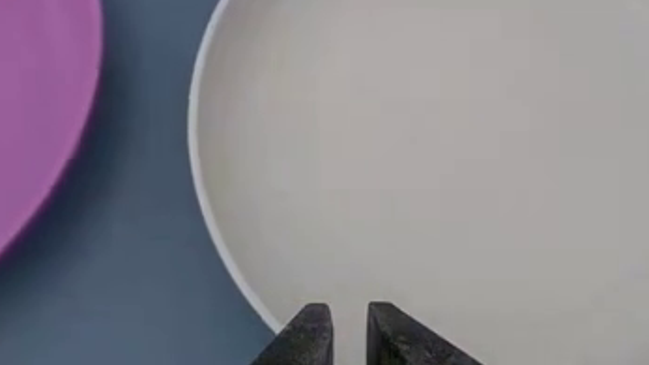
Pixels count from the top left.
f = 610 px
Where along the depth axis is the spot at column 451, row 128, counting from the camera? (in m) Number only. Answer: 0.212
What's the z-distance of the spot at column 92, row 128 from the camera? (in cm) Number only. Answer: 21.0
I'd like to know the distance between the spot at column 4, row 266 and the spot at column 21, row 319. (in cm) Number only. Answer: 1.9
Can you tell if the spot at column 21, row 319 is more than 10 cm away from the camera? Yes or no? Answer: Yes
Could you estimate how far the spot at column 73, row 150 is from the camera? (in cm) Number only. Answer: 18.5
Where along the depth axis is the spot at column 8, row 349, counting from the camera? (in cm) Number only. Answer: 18.4
